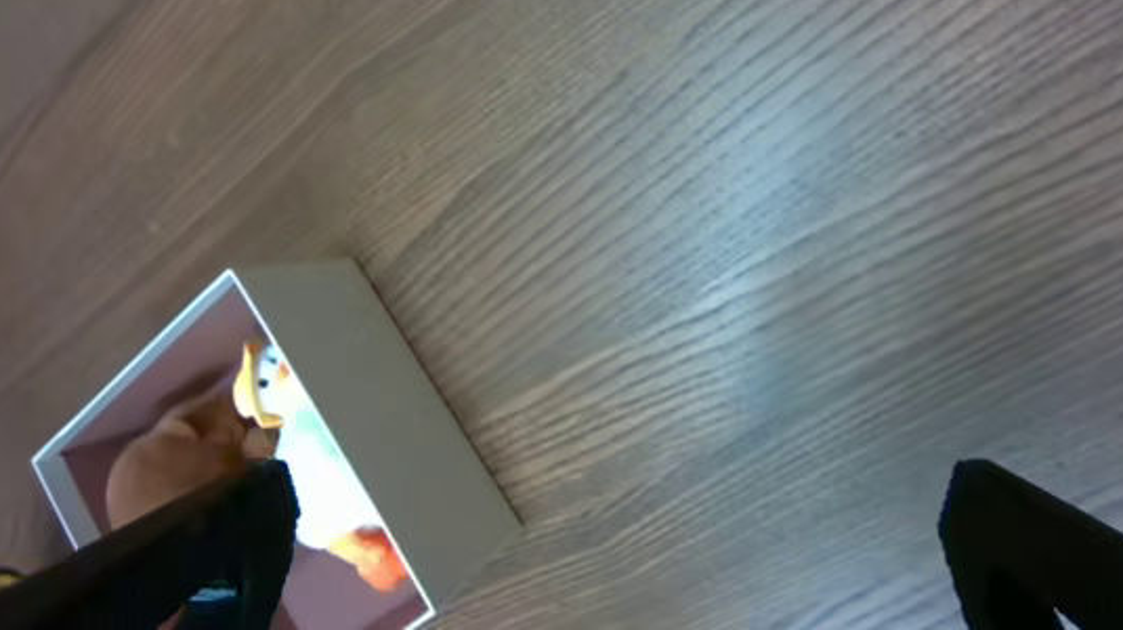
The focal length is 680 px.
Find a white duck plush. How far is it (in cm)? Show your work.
Location: (343, 532)
Endpoints: (241, 363), (374, 587)
Span in pixels = √((374 − 241)² + (587 − 363)²) = 261 px
Real span ≈ 14.5 cm
Distance from the camera = focal length × real span / span in pixels = 680 × 14.5 / 261 = 37.8 cm
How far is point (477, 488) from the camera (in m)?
0.371
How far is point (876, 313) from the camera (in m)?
0.320
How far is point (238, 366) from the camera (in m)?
0.429
